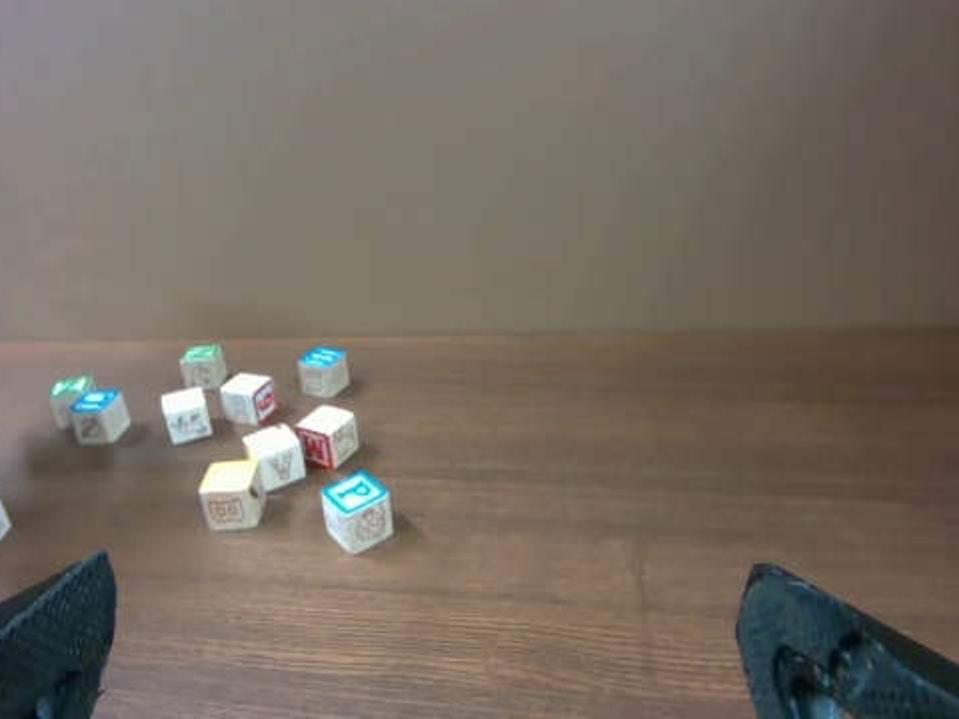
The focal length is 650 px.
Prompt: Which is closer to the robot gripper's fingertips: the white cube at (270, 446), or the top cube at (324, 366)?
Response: The white cube

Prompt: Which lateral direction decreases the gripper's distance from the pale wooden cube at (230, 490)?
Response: Left

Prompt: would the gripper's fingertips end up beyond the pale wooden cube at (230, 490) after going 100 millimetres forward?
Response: No

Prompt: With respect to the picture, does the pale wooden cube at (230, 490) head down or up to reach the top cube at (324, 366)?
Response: Up

